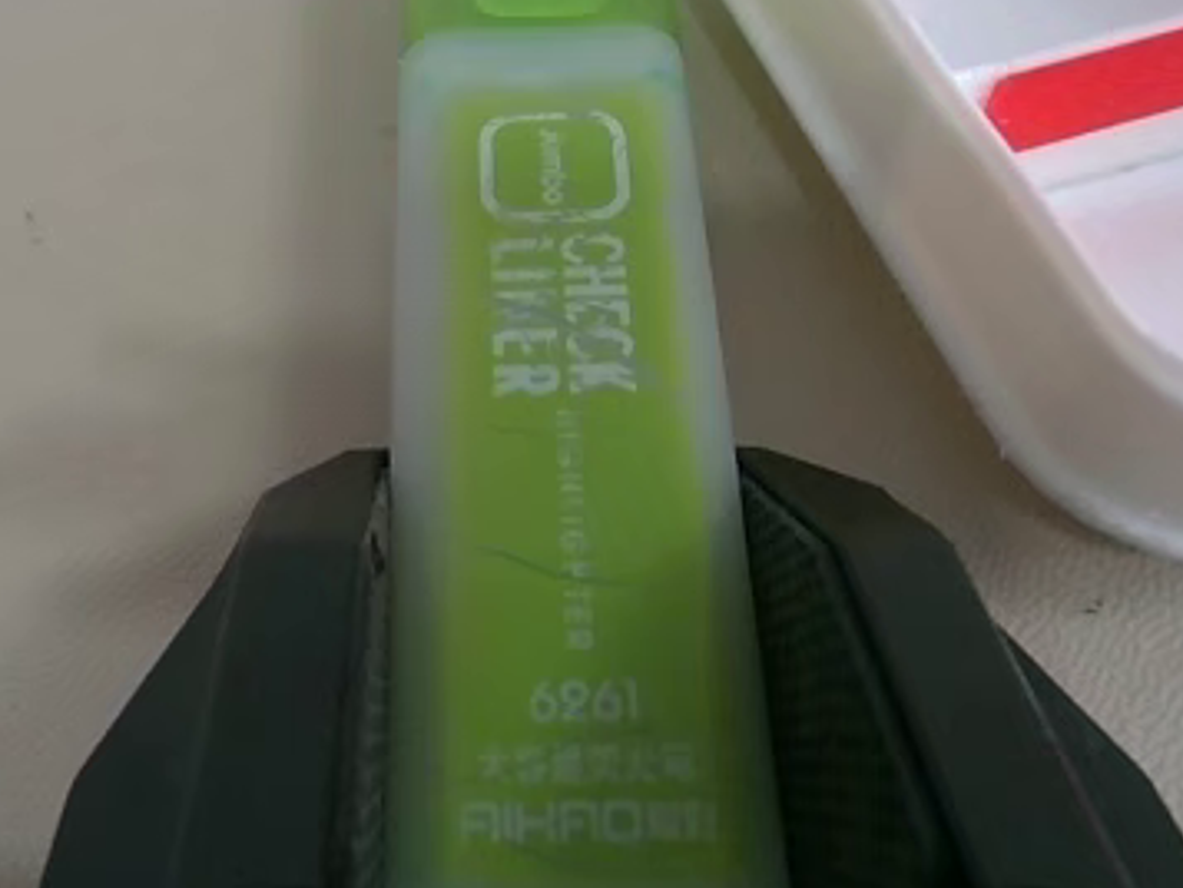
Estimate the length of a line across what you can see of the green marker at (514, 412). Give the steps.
Actual size ≈ 2.3 cm
Opposite edges: (395, 412), (727, 412)
Size in the image = 727 − 395 = 332 px
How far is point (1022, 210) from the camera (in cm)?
8.9
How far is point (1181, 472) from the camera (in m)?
0.085
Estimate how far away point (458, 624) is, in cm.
8.2
